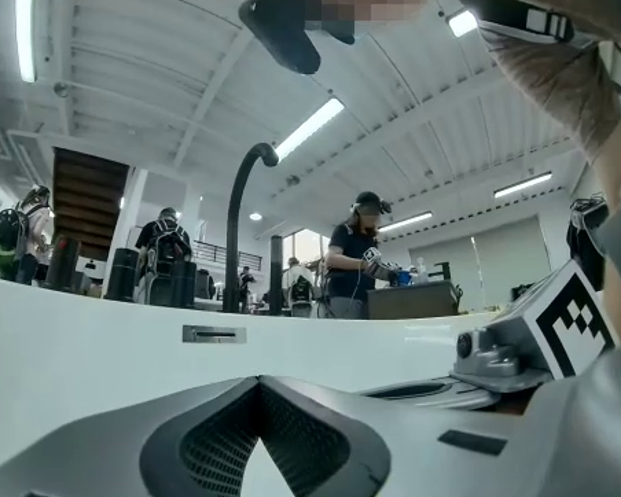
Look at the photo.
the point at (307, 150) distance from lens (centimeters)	295
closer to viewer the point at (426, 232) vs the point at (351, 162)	point at (351, 162)
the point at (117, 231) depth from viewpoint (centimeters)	204
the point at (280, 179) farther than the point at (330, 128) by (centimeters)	93
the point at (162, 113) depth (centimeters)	193
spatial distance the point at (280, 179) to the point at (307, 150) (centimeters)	78
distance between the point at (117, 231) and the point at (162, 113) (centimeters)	167
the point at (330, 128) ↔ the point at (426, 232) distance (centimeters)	430
